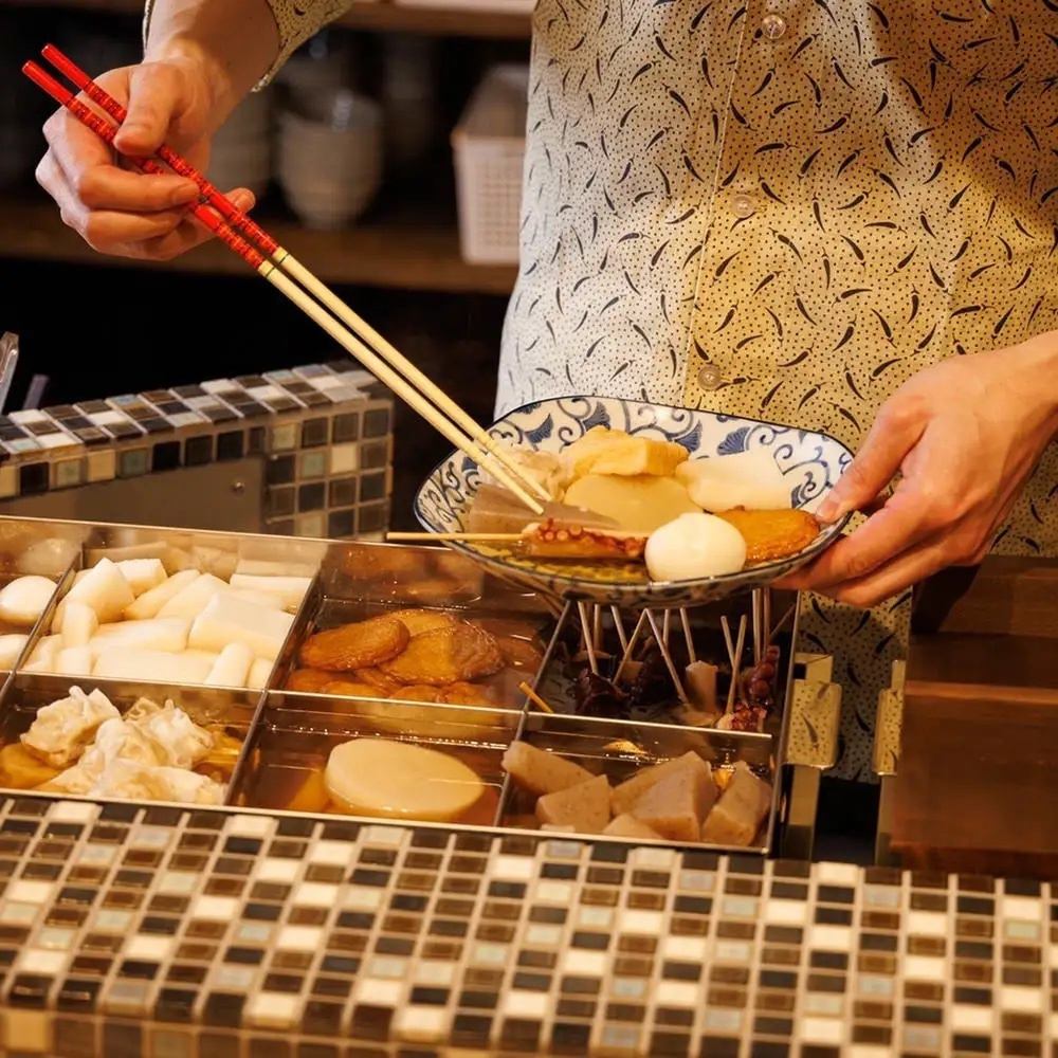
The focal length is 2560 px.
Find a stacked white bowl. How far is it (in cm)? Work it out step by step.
Location: (330, 156)
Endpoints: (327, 227), (333, 88)
Apparent size = √((333 - 327)² + (227 - 88)²) = 139 px
Actual size ≈ 12.3 cm
Distance = focal length · actual size / apparent size = 2560 · 12.3 / 139 = 226.5 cm
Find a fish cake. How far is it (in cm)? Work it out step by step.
Location: (447, 657)
Endpoints: (380, 668), (498, 649)
Apparent size = √((498 - 380)² + (668 - 649)²) = 120 px
Actual size ≈ 5.4 cm
Distance = focal length · actual size / apparent size = 2560 · 5.4 / 120 = 115.2 cm
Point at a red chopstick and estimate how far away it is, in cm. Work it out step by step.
Location: (297, 295)
Endpoints: (26, 62), (543, 498)
Apparent size = √((543 - 26)² + (498 - 62)²) = 676 px
Actual size ≈ 30.1 cm
Distance = focal length · actual size / apparent size = 2560 · 30.1 / 676 = 114.0 cm
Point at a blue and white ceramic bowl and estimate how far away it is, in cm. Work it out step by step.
Location: (653, 422)
Endpoints: (415, 508), (834, 482)
Apparent size = √((834 - 415)² + (508 - 482)²) = 420 px
Actual size ≈ 19.0 cm
Distance = focal length · actual size / apparent size = 2560 · 19.0 / 420 = 115.8 cm
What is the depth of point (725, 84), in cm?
129.1
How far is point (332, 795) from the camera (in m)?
1.045
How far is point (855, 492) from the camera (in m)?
1.098
